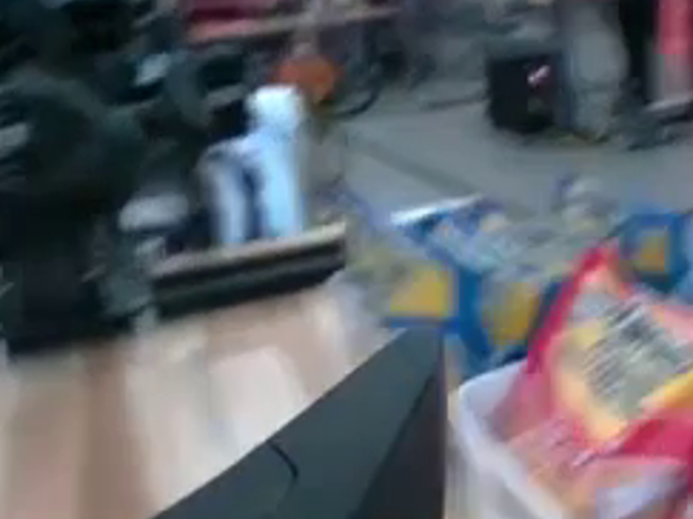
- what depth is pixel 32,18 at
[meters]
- about 0.623 meters
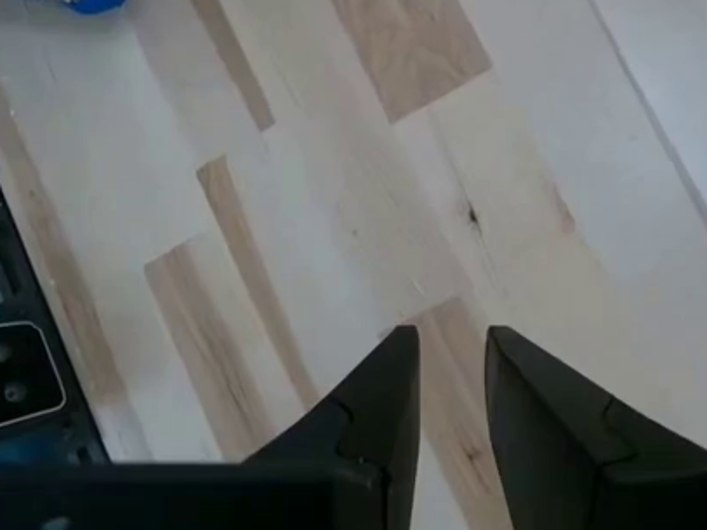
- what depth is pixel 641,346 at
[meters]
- about 0.196 meters
